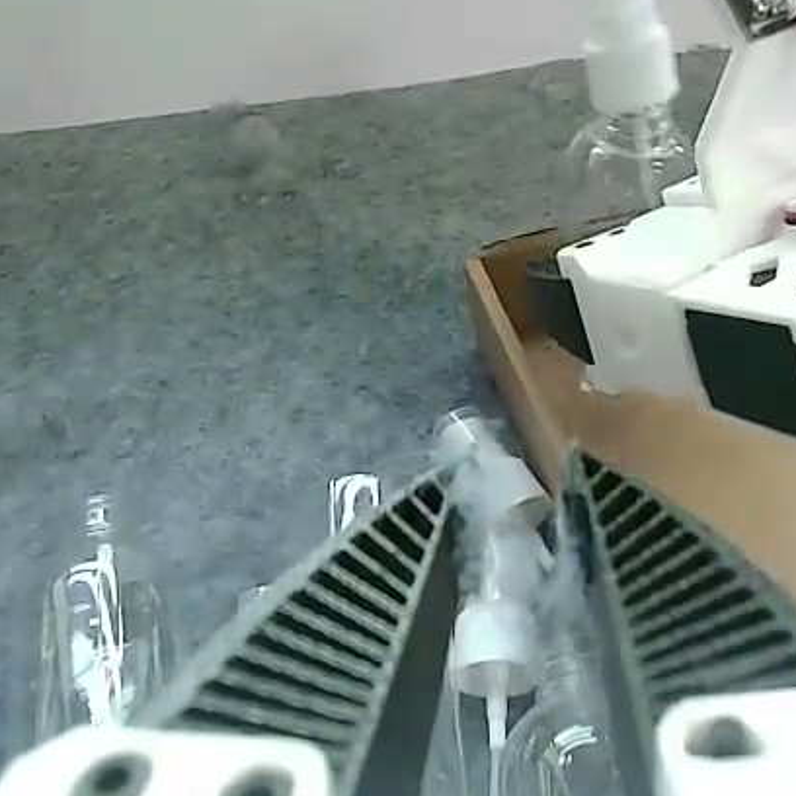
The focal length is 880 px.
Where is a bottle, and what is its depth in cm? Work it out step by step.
Location: (108, 640)
Endpoints: (43, 617), (168, 626)
Span in the image = √((168 − 43)² + (626 − 617)²) = 125 px
Real span ≈ 3.6 cm
Distance from the camera = focal length × real span / span in the image = 880 × 3.6 / 125 = 25.3 cm
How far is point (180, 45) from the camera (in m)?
0.41
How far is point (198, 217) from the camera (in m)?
0.37
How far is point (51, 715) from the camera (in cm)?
23.0
